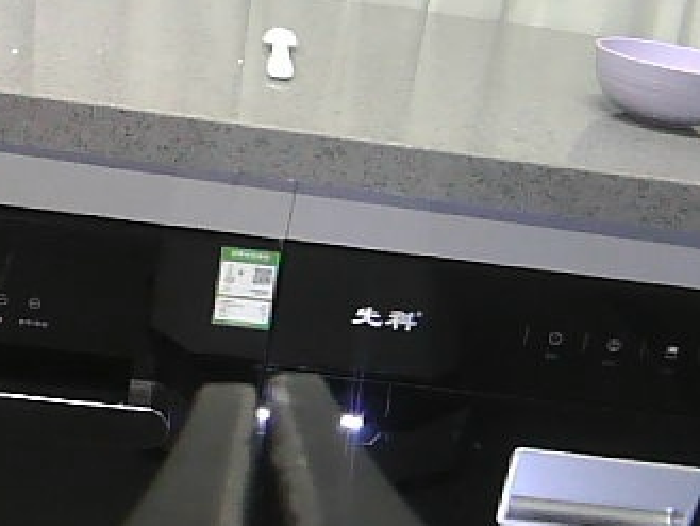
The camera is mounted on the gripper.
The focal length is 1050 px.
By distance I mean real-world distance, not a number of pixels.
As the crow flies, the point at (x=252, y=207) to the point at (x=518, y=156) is 19.6 centimetres.
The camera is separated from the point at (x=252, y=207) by 77.2 centimetres.
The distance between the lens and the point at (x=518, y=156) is 77.7 centimetres.
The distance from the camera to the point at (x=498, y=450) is 88.6 centimetres.
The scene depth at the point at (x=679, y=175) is 80.5 centimetres.
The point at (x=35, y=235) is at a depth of 76.2 centimetres.
